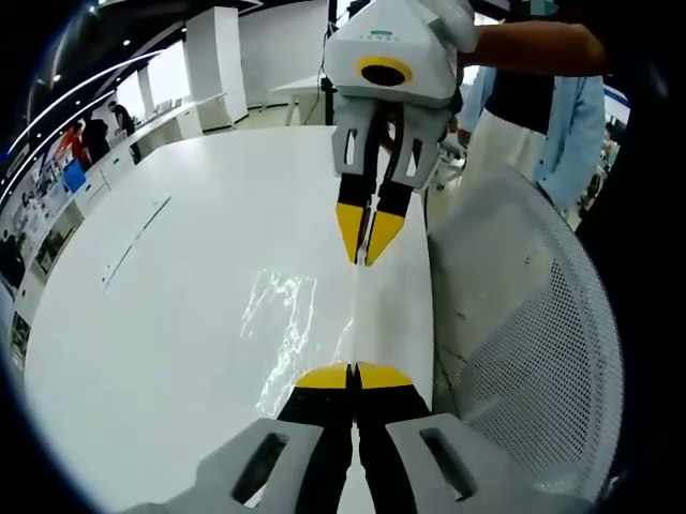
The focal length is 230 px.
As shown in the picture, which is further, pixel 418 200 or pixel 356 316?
pixel 418 200

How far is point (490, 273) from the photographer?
0.751 feet

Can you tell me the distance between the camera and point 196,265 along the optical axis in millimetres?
293

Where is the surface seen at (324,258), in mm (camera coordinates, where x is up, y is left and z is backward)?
(-1, 33, -306)

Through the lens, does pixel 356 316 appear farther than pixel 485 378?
Yes

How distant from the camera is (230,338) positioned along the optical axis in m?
0.226

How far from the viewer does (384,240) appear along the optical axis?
0.165 metres

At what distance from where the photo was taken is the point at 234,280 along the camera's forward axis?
0.279m

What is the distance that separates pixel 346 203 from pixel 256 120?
413.9 cm

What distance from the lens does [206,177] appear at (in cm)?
46.9

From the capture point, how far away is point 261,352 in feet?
0.719

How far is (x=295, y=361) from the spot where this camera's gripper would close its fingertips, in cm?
12.1

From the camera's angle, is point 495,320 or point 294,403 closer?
point 294,403

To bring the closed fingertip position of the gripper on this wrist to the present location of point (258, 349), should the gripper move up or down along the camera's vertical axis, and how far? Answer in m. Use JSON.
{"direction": "down", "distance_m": 0.050}

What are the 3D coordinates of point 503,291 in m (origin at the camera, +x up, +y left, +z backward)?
(-0.037, -0.168, -0.205)

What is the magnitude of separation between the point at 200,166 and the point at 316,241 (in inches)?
19.37

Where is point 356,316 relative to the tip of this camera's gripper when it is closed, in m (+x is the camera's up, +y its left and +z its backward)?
(-0.016, -0.011, -0.129)

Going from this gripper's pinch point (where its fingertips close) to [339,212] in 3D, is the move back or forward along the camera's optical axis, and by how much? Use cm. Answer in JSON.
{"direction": "forward", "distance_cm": 4.2}

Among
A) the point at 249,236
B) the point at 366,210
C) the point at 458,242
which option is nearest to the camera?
the point at 366,210

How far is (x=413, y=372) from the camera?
21.0 centimetres

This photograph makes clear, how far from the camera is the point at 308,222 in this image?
0.353m

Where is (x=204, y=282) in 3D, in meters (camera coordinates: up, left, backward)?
(-0.034, 0.204, -0.274)

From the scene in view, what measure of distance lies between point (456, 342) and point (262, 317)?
230 millimetres

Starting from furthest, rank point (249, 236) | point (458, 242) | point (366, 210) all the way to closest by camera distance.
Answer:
point (249, 236) → point (458, 242) → point (366, 210)

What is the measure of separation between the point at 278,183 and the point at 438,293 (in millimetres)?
361

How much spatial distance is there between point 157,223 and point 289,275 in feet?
1.194

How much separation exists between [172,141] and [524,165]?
11.143ft
